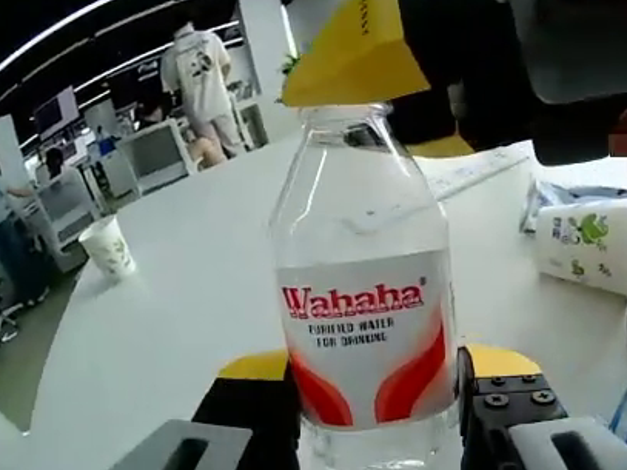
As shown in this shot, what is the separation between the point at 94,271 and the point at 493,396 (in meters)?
0.597

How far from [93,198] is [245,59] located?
3.889 metres

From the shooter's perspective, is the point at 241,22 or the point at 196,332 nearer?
the point at 196,332

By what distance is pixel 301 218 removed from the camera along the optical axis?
8.3 centimetres

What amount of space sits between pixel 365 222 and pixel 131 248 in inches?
21.66

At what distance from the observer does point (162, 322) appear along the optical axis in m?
0.309

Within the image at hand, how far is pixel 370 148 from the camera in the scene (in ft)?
0.280

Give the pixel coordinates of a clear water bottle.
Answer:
(361,325)

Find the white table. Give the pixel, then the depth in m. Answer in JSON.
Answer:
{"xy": [184, 325], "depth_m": 0.296}

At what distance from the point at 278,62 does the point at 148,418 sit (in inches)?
220.11

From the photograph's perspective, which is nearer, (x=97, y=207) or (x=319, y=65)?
(x=319, y=65)

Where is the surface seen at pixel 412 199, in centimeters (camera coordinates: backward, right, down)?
(-8.1, 2.5, -0.9)

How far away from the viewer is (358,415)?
0.260 ft

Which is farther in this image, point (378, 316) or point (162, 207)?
point (162, 207)

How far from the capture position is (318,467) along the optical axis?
0.150m

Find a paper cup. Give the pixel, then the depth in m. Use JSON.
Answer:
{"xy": [107, 245], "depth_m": 0.391}

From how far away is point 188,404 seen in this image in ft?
0.693

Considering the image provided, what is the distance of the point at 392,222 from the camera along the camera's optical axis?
0.079 m

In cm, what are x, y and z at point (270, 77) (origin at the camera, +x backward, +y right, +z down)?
(-497.9, -79.9, -258.8)

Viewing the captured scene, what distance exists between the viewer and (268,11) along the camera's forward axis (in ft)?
14.632
